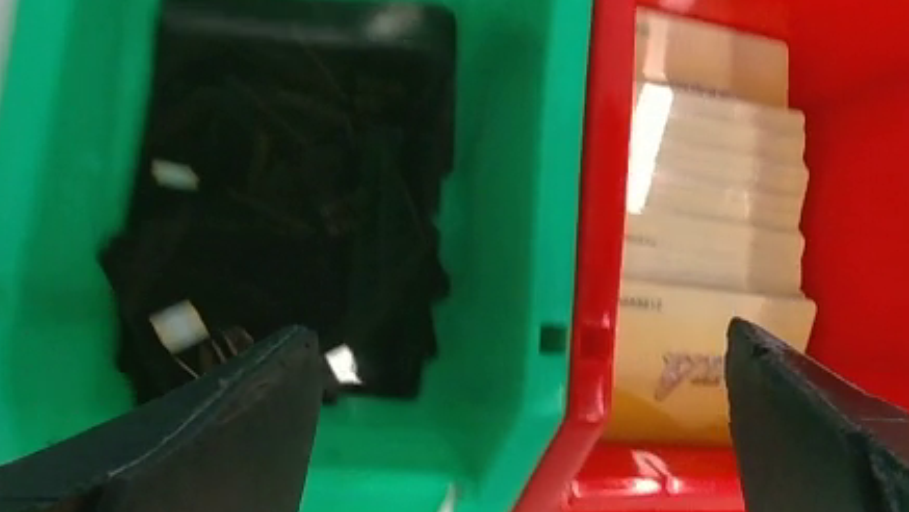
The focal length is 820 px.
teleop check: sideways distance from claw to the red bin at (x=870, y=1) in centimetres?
right 10.5
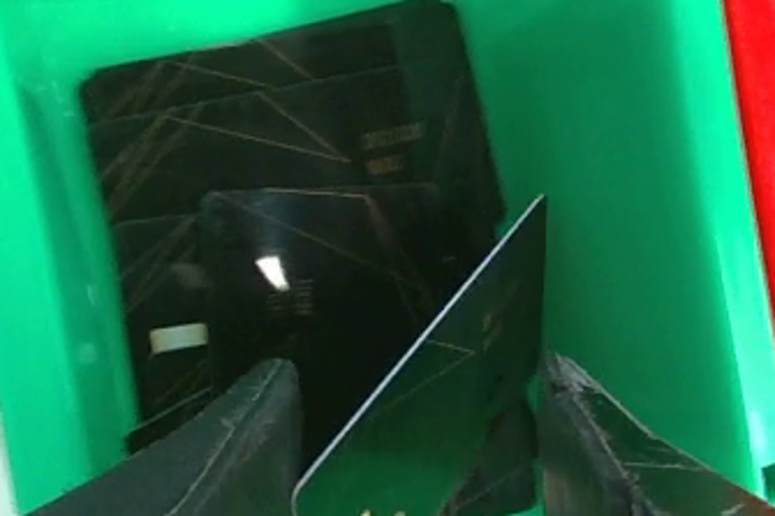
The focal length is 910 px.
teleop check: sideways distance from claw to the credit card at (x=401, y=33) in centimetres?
left 0.4
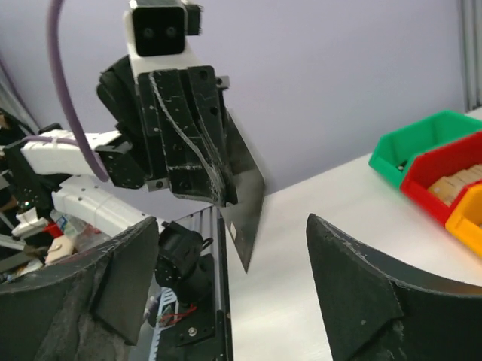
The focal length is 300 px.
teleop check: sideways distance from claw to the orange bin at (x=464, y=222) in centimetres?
right 31.2
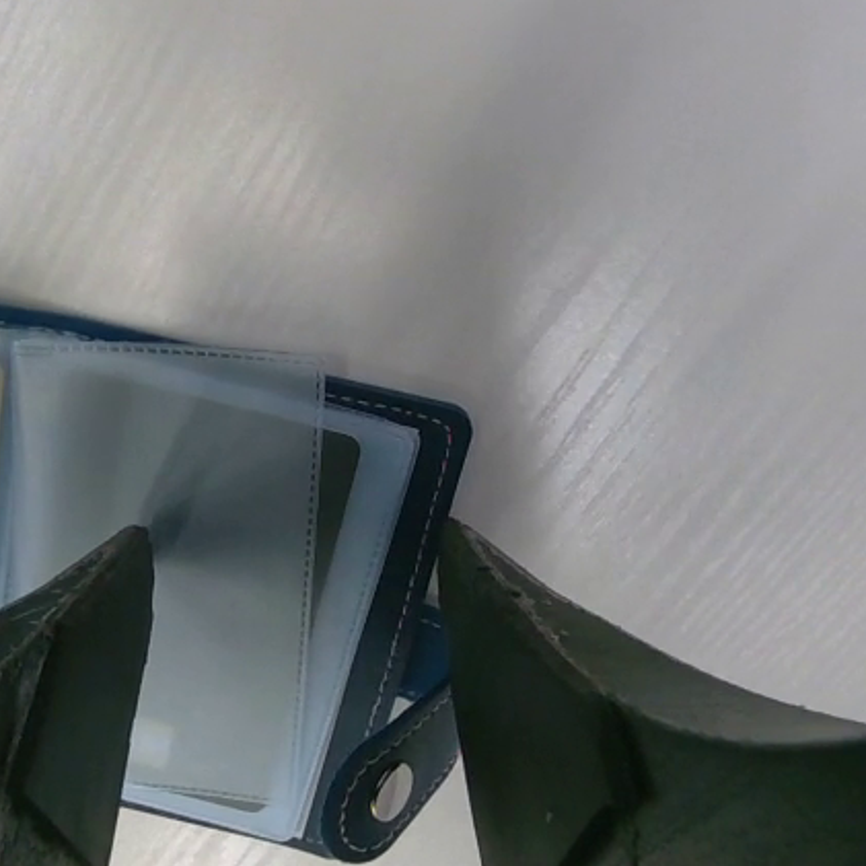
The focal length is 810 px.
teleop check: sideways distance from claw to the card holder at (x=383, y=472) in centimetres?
right 1.6
